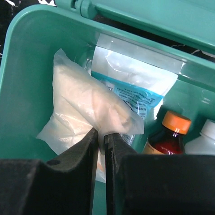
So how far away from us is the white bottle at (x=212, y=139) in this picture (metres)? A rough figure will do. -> 0.18 m.
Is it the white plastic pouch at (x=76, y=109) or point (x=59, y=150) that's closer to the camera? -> The white plastic pouch at (x=76, y=109).
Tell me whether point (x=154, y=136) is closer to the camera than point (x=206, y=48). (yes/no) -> No.
